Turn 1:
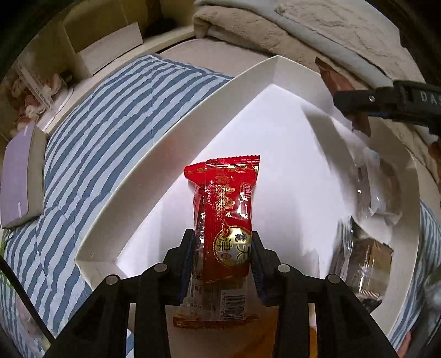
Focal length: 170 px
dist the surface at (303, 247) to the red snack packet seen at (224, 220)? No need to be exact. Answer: About 86 millimeters
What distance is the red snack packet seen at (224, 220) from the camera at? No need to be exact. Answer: About 104 millimeters
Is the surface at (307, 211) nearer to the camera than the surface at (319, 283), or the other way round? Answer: The surface at (319, 283)
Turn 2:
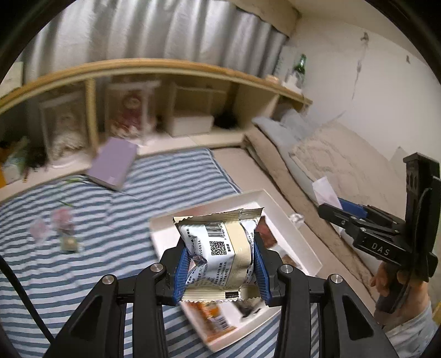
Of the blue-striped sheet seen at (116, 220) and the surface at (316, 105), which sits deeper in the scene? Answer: The surface at (316, 105)
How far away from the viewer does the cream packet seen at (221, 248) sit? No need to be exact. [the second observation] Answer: About 94 millimeters
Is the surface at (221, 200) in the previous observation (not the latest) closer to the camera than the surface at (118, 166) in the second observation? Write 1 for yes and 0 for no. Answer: 1
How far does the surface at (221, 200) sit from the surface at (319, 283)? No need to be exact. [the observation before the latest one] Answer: About 74 millimeters
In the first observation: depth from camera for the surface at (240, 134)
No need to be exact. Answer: About 182 millimeters
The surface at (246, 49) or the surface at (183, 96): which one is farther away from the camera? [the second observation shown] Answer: The surface at (246, 49)
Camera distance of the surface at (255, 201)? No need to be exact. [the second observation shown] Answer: About 487 millimeters
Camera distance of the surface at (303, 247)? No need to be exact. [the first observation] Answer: About 136 millimeters
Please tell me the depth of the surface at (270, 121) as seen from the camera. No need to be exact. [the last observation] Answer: About 631 millimeters
